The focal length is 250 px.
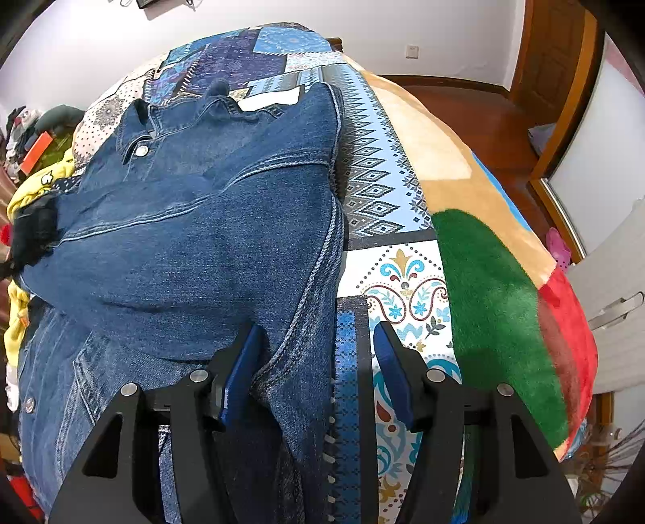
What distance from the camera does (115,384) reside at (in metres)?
0.097

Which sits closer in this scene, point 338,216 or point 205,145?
point 338,216

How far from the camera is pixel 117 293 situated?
109 mm

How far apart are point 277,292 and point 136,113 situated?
356mm

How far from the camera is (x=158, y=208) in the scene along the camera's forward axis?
6.06 inches

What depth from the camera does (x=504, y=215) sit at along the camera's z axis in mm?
153

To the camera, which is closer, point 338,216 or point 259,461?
point 259,461

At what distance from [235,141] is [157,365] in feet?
0.650

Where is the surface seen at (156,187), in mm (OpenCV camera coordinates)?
(-137, -69, 178)

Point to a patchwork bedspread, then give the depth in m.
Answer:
[387, 190], 0.149 m

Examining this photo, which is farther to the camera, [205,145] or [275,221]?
[205,145]

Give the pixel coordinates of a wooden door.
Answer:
[556, 53]

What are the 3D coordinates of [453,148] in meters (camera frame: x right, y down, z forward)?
(0.128, -0.108, 0.183)

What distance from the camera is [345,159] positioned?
0.171 metres

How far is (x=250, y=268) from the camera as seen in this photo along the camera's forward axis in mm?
110

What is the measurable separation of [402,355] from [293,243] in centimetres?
6.8

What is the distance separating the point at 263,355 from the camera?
0.329 ft

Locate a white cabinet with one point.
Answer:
(617,290)

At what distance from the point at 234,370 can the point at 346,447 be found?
0.061 m

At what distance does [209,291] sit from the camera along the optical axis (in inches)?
4.17

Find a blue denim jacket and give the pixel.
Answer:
[194,242]
